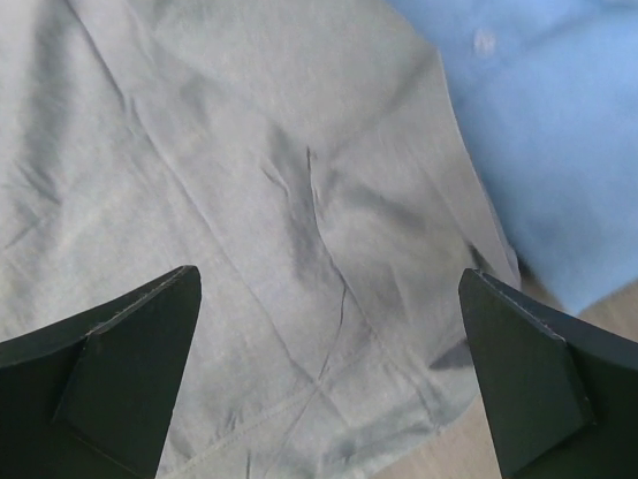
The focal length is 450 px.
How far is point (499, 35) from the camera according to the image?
0.22 metres

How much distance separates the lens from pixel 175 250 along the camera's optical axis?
308mm

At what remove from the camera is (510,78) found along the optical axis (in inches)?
8.76

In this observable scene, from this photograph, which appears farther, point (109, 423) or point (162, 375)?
point (162, 375)

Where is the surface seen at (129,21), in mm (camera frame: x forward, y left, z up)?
(316, 134, 154)

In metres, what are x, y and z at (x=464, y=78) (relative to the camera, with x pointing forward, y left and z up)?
(0.229, -0.076, 0.084)

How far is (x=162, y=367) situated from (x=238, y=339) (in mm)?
176

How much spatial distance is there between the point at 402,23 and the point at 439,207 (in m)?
0.10

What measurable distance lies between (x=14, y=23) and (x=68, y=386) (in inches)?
14.95

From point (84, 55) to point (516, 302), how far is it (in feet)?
1.13

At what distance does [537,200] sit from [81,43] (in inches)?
12.90

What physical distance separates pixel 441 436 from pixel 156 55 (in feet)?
1.01

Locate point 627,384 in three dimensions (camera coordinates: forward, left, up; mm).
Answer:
(64, -45, -21)

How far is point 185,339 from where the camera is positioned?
0.462 ft

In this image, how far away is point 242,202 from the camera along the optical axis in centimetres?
29.0

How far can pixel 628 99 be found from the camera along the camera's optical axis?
20.9cm

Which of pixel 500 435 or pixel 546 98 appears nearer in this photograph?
pixel 500 435

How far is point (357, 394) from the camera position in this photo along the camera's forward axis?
0.27m

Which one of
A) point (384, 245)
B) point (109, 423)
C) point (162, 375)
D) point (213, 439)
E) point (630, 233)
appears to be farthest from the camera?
point (213, 439)

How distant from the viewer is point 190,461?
1.016 feet

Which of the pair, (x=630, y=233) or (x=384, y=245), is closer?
(x=630, y=233)

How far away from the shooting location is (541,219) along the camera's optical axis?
22.4 cm

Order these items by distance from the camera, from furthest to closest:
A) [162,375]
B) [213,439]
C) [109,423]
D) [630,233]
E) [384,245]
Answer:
[213,439] → [384,245] → [630,233] → [162,375] → [109,423]
